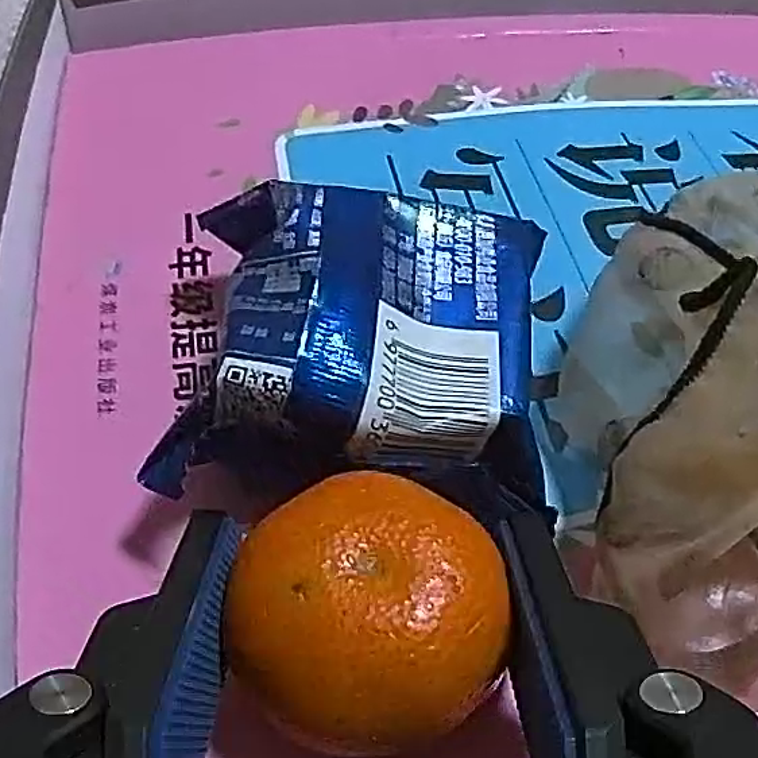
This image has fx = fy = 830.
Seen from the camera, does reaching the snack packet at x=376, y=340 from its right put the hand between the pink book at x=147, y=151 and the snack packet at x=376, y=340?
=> no
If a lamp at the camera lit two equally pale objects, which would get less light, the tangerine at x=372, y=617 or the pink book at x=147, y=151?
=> the pink book
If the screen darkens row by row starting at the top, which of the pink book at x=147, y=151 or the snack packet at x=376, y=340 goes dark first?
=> the pink book
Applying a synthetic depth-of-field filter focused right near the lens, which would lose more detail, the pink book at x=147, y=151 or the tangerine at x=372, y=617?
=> the pink book
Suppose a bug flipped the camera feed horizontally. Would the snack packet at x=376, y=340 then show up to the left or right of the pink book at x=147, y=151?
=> left
